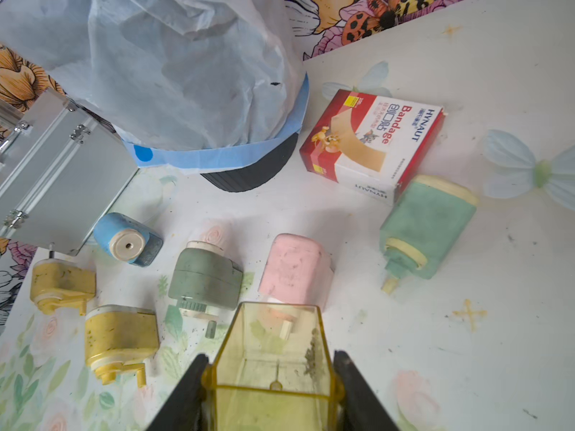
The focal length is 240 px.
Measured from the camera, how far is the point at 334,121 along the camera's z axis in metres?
0.323

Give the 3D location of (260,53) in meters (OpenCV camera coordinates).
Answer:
(-0.024, -0.131, 0.214)

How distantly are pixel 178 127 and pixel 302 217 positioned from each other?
7.15 inches

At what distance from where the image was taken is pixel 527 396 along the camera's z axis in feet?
0.676

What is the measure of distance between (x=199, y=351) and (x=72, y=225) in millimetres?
388

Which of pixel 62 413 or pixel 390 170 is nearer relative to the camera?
pixel 390 170

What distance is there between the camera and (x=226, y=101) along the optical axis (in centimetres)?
24.1

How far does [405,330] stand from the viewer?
9.77 inches

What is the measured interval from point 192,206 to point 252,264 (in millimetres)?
164

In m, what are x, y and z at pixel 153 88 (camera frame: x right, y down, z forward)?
(-0.114, -0.100, 0.200)

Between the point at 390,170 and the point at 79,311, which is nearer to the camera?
the point at 390,170

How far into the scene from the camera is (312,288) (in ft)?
0.738

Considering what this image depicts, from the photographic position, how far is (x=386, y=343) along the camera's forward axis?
0.248 m

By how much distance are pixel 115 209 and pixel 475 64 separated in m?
0.649

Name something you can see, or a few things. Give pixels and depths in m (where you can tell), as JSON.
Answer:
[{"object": "transparent yellow plastic tray", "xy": [268, 358]}, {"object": "lined bin", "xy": [192, 93], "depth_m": 0.216}, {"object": "clear yellow tray", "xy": [267, 336]}, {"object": "pink sharpener", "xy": [295, 268], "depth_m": 0.226}, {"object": "cardboard bandage box", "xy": [372, 141], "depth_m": 0.292}]

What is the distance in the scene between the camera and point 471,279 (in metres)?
0.248

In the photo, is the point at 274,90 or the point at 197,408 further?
the point at 274,90

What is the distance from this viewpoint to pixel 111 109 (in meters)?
0.211
